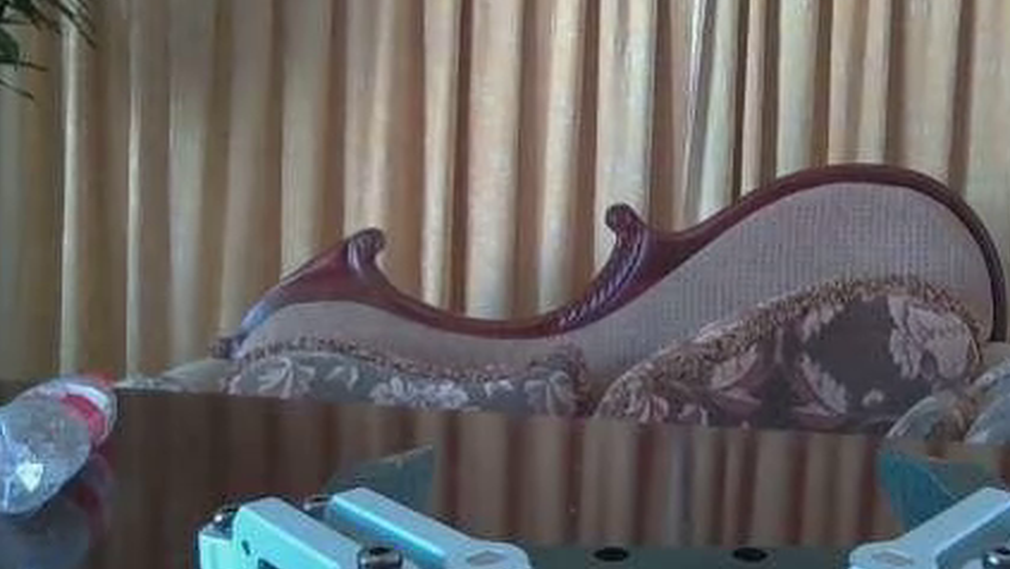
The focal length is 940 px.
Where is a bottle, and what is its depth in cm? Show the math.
Position in the image: (15, 457)
Endpoints: (9, 402), (64, 483)
Size in pixels = sqrt((64 - 9)^2 + (483 - 402)^2) = 98 px
Physical size ≈ 6.0 cm
Depth = focal length * physical size / size in pixels = 940 * 6.0 / 98 = 57.6 cm
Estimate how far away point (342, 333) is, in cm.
196.9
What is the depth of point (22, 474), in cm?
54.8
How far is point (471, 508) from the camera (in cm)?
60.4
